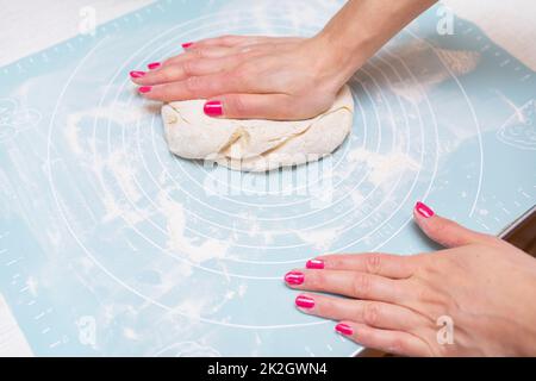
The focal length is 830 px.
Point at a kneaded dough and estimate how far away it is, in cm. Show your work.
Location: (255, 136)
Endpoints: (167, 136), (348, 133)
Size in pixels = √((348 - 167)² + (136 - 133)²) = 181 px
Real size ≈ 15.0 cm
Distance = focal length × real size / size in pixels = 830 × 15.0 / 181 = 68.8 cm
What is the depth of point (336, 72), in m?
0.684
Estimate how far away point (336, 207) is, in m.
0.681
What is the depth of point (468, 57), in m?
0.770
